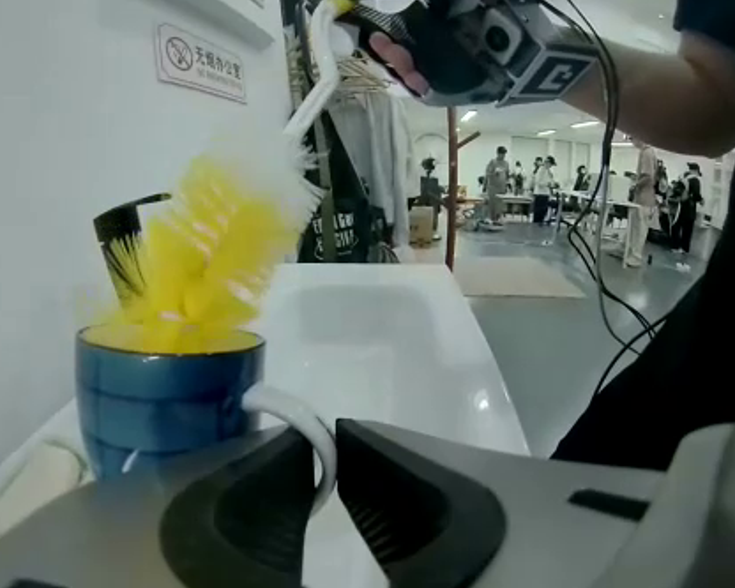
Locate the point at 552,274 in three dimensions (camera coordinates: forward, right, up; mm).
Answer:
(2456, 1827, 177)

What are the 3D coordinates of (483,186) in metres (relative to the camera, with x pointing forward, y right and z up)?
(3.590, 1.677, 1.501)

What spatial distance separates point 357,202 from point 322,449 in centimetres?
67.8

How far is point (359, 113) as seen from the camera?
1148 mm

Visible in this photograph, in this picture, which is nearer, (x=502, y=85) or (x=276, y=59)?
(x=502, y=85)

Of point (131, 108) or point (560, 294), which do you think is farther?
point (560, 294)

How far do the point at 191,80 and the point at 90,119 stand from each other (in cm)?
22.0

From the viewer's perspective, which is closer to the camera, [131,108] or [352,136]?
[131,108]

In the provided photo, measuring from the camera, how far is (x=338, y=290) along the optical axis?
452 millimetres

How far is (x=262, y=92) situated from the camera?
1.706ft

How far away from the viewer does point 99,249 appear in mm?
218

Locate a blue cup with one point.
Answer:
(170, 394)

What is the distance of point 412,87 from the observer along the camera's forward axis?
157 mm

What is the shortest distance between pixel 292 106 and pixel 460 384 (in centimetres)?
78.8

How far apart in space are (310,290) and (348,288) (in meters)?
0.068

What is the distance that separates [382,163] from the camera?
1239 millimetres

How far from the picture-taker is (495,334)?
1626 millimetres

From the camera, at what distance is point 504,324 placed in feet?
5.644
